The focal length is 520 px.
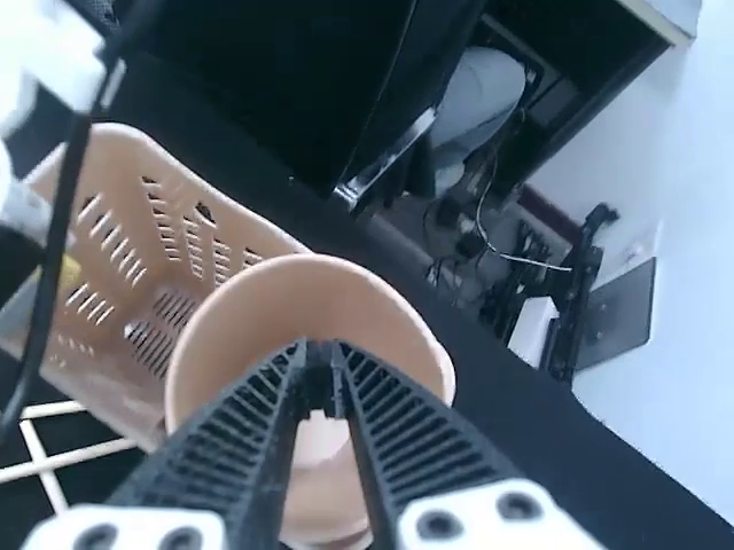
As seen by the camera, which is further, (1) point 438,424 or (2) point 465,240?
(2) point 465,240

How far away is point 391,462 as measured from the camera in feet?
0.299

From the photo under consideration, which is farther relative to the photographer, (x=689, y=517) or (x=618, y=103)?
(x=618, y=103)

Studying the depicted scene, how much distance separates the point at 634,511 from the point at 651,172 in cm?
129.7

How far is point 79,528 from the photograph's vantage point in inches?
2.86

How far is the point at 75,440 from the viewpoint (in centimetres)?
26.9

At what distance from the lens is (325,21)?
45.9 centimetres

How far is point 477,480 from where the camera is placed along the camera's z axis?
8.7 cm

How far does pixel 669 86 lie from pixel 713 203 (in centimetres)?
37.5

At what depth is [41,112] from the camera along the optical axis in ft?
1.157

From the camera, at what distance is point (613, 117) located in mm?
1521

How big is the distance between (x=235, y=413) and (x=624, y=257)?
1.475 meters

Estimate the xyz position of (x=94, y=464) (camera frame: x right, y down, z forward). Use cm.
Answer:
(-13.7, 9.9, 26.8)

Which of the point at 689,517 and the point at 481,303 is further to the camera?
the point at 481,303

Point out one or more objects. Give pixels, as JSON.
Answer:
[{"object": "paper cup", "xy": [383, 327]}]

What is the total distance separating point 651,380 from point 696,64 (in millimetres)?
851

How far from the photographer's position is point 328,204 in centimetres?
42.3

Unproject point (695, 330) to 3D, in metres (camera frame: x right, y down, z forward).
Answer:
(0.650, 0.117, 1.018)
